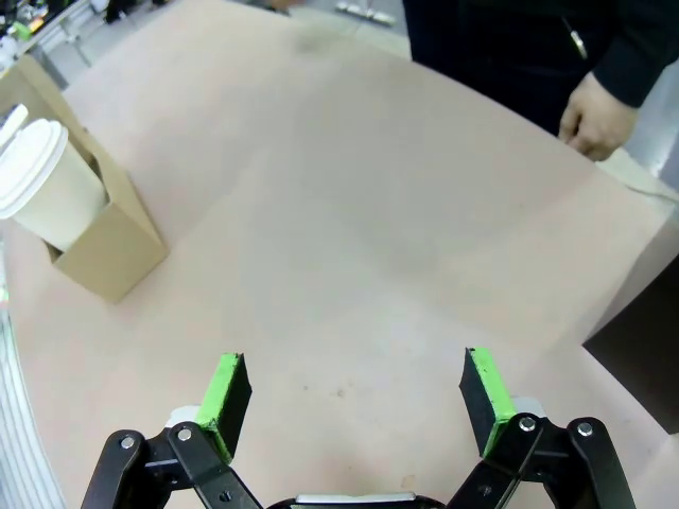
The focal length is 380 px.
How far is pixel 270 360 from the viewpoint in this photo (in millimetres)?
289

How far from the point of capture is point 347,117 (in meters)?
0.394

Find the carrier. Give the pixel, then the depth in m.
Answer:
(105, 239), 0.297 m

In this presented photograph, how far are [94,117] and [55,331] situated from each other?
0.401 metres

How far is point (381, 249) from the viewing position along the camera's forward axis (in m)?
0.313

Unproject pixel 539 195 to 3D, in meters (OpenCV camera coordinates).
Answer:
(0.175, -0.058, 0.304)

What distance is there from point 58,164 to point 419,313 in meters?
0.299

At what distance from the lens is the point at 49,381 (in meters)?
0.325

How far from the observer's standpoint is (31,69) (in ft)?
0.797

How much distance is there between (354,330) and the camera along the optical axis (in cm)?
28.7

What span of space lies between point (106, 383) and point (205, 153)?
0.894 ft

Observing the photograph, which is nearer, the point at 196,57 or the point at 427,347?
the point at 427,347

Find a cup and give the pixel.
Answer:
(46, 183)

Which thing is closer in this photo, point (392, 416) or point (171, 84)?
point (392, 416)

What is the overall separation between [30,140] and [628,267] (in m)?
0.495

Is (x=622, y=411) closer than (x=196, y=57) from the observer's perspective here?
Yes

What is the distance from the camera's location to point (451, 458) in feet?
0.752

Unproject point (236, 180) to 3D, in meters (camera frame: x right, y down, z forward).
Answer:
(-0.106, -0.084, 0.385)

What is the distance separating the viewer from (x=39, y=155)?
21.8 cm
